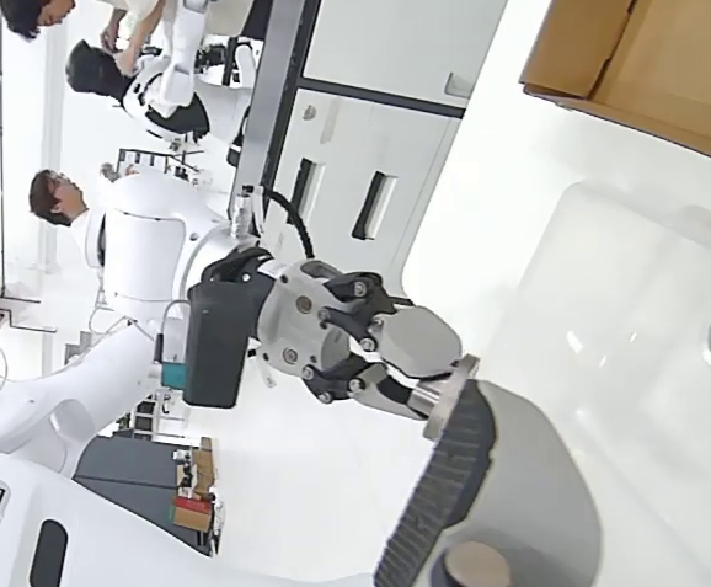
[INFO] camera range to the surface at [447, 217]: 87.8 centimeters
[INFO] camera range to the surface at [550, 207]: 67.9 centimeters
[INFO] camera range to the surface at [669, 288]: 52.0 centimeters
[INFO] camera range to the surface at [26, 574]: 32.5 centimeters
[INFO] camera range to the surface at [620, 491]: 50.1 centimeters
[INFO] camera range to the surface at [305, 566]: 309.7 centimeters
